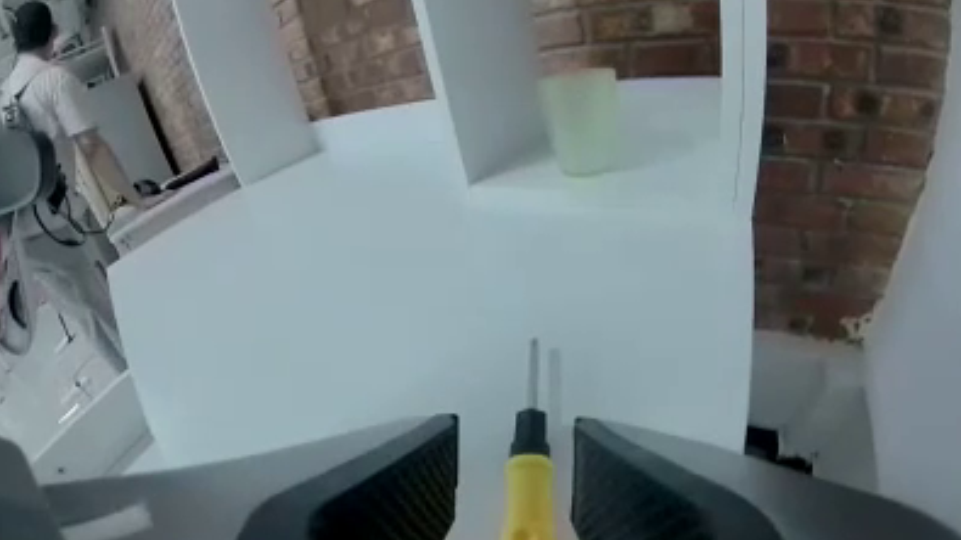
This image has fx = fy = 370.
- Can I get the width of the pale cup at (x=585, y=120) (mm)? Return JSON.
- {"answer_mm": 73}
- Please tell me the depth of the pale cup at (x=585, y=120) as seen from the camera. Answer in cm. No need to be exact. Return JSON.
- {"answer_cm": 34}
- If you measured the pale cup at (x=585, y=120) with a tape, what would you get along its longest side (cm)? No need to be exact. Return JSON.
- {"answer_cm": 10}
